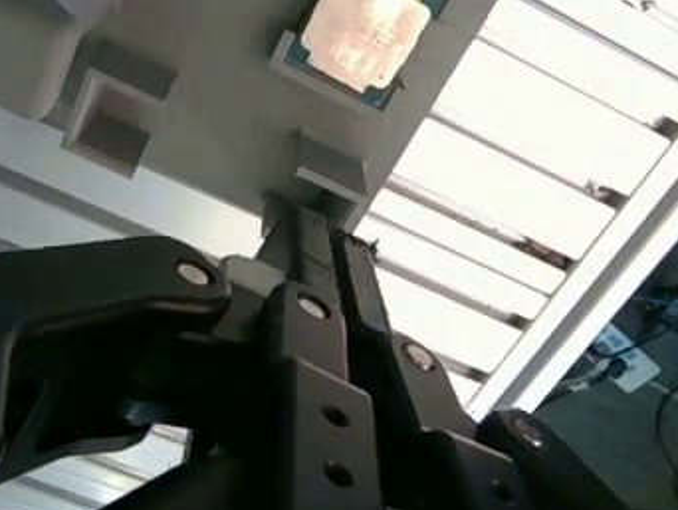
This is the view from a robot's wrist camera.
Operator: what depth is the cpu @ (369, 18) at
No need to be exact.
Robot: Looks like 32 cm.
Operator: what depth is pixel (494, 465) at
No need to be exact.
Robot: Looks like 10 cm.
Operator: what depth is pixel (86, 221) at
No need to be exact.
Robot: Looks like 39 cm.
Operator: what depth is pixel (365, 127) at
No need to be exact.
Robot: Looks like 36 cm.
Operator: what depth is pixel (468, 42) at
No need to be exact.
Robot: Looks like 35 cm.
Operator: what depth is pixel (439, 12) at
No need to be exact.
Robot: Looks like 33 cm.
